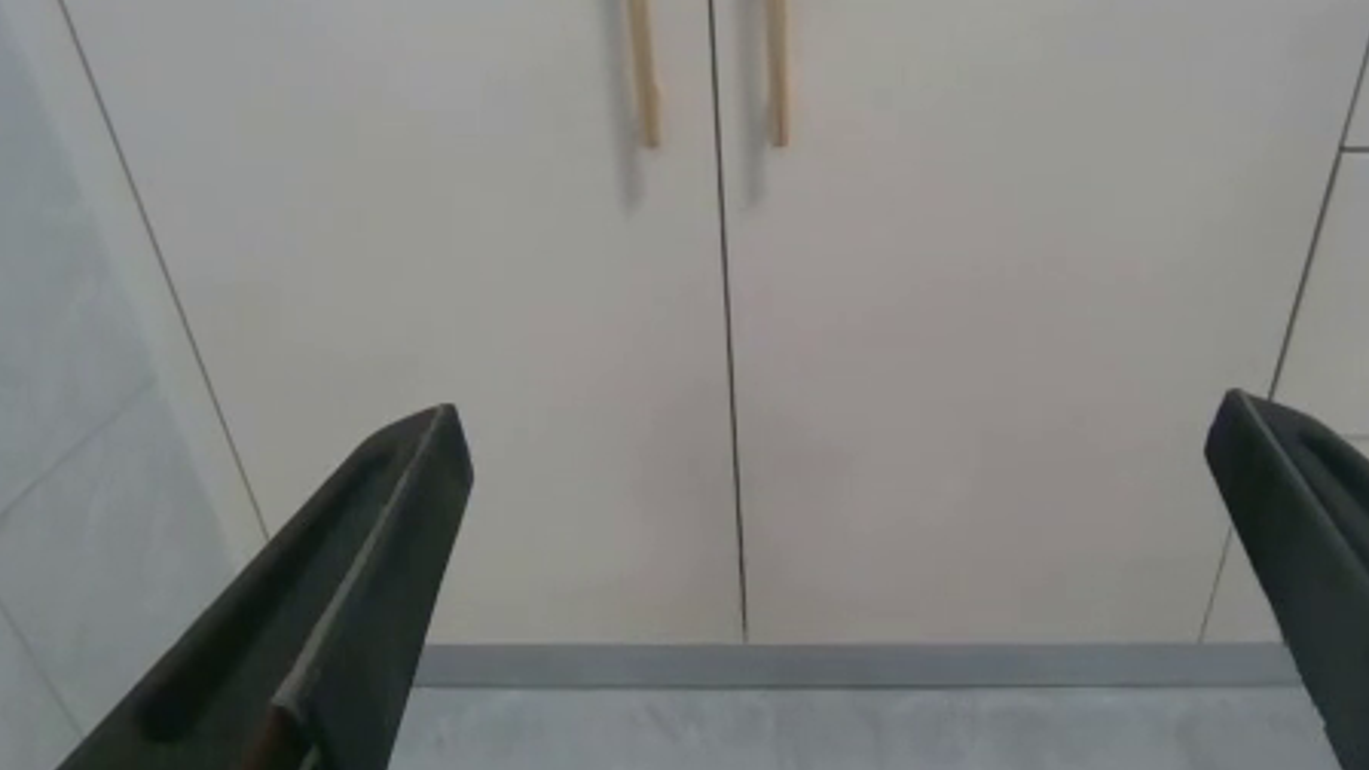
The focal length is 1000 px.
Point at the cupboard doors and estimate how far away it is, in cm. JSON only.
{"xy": [701, 221], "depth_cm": 69.4}
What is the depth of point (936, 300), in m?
0.73
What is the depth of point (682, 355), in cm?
75.5
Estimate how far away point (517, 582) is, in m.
0.88
